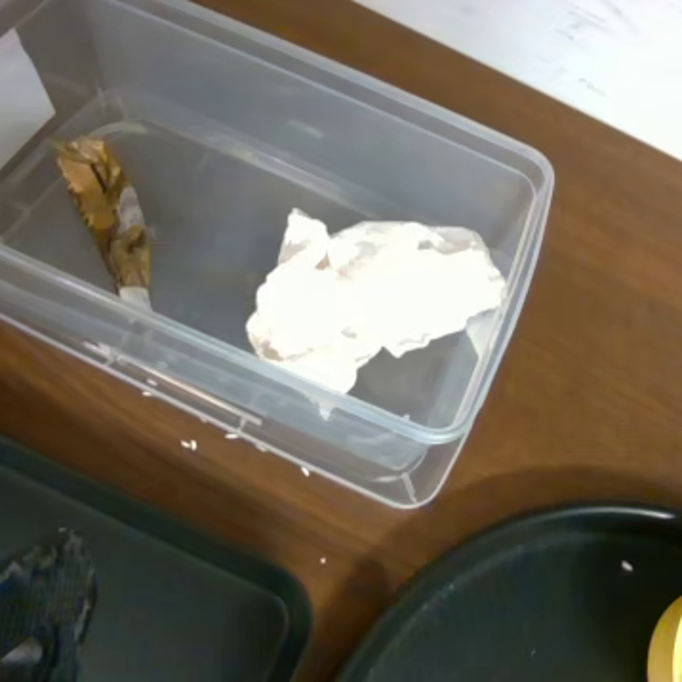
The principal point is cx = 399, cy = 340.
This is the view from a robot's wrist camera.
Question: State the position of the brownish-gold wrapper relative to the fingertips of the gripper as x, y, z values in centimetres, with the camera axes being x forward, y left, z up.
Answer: (29.2, 18.8, 13.2)

